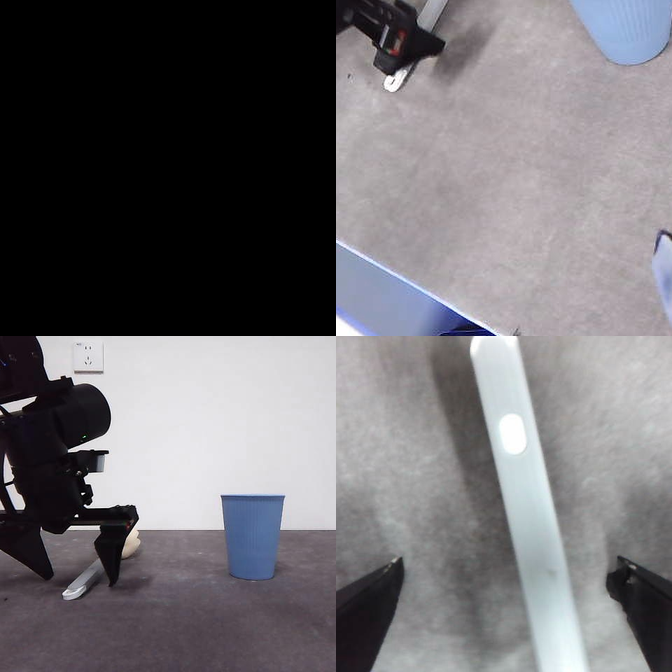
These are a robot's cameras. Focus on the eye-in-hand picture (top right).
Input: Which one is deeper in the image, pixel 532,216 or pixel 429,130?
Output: pixel 429,130
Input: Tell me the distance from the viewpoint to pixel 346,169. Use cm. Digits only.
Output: 45.5
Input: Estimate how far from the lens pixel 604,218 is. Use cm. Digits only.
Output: 34.8
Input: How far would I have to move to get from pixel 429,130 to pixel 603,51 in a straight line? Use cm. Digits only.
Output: 16.8
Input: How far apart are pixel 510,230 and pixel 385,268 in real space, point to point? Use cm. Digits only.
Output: 11.6
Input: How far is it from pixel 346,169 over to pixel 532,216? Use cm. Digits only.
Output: 19.6
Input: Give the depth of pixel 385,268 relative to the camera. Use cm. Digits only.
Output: 40.4
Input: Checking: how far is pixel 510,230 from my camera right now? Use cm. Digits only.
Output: 37.2
